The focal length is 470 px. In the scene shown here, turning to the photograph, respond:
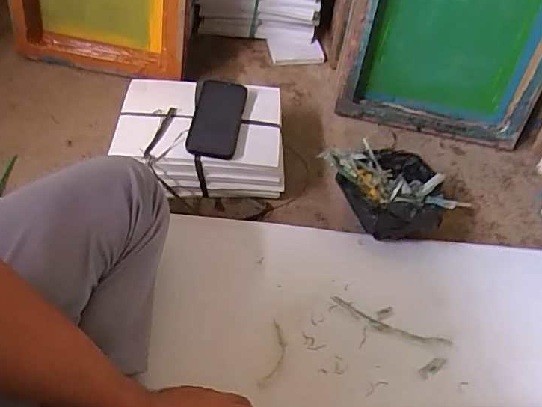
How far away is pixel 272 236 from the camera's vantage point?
72.1cm

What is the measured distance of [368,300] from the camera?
671 millimetres

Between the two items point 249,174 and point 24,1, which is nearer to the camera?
point 249,174

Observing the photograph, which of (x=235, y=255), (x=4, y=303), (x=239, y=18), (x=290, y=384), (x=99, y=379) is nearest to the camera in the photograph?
(x=4, y=303)

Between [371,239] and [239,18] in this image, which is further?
[239,18]

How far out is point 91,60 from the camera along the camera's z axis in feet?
2.99

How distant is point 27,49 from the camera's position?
888 mm

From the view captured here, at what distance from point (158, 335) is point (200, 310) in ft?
0.22

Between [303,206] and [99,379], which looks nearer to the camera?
[99,379]

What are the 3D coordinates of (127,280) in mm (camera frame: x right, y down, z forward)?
(-164, 89, 523)

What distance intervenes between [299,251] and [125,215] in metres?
0.29

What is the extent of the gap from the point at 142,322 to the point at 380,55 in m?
0.63

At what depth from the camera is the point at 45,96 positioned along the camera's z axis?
2.818 ft

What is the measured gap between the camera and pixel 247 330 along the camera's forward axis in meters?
0.62

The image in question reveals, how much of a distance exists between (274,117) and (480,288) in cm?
40.6

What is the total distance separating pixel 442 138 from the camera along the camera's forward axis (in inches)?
35.92

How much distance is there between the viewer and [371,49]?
856mm

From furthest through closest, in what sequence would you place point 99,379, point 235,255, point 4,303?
1. point 235,255
2. point 99,379
3. point 4,303

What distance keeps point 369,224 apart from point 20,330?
0.49m

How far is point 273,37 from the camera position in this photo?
1041 mm

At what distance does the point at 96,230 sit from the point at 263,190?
1.091ft

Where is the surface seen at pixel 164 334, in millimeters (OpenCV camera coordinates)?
(-136, 168, 590)

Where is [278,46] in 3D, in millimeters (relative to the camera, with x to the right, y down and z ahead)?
(16, -351, 1049)
